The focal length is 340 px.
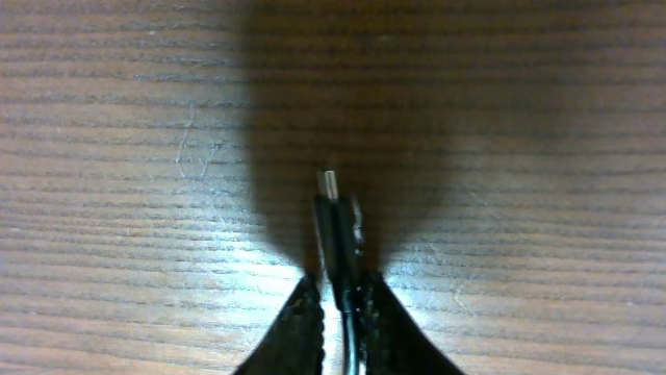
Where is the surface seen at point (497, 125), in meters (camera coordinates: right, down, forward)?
(0.039, -0.014, 0.078)

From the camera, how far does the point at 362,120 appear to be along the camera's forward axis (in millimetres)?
79

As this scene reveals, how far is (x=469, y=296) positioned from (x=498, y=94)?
0.058m

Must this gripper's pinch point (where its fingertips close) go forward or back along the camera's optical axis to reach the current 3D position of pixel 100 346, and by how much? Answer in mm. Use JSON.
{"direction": "forward", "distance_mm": 22}

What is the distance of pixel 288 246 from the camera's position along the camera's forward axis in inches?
3.74

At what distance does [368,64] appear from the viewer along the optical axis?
74 millimetres

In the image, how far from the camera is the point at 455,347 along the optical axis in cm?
10.8

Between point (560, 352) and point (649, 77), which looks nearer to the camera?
point (649, 77)

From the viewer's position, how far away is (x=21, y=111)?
83 mm

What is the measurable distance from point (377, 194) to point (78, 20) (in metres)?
0.079

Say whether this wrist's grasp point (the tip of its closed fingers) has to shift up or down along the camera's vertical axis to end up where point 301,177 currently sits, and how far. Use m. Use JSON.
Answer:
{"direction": "up", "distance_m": 0.037}

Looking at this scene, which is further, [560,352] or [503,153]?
[560,352]

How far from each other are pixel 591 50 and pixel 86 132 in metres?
0.118

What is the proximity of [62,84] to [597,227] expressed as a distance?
0.139 meters

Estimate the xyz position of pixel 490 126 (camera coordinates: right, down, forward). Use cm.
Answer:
(3.8, -1.4, 7.8)

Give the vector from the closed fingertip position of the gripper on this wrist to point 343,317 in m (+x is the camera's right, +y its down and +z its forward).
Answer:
(0.004, 0.003, 0.002)

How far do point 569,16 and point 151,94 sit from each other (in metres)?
0.093

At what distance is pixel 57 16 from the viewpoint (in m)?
0.073

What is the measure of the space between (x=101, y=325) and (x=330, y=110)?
10.5 centimetres

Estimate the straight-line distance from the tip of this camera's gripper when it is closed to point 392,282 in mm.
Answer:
20

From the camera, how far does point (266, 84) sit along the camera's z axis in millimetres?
77

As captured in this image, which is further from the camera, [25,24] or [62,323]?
[62,323]

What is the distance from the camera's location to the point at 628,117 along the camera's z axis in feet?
0.249

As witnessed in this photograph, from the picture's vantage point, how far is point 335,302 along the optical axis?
0.096 m

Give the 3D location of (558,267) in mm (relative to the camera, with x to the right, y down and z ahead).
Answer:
(64, 23, 94)
